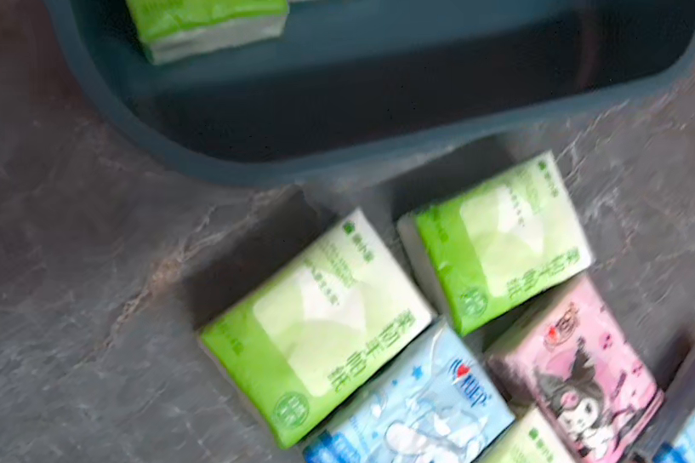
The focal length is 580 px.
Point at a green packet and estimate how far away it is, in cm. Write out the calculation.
Position in the image: (298, 345)
Edge pixels: (242, 392), (400, 266)
Size in pixels = √((400 - 242)² + (392 - 266)²) = 202 px
Actual size ≈ 7.1 cm
Distance from the camera = focal length × actual size / size in pixels = 580 × 7.1 / 202 = 20.4 cm
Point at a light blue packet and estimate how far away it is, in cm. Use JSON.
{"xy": [389, 451], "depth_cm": 21.6}
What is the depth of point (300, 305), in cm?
20.6
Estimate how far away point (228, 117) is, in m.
0.226
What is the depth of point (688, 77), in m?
0.325
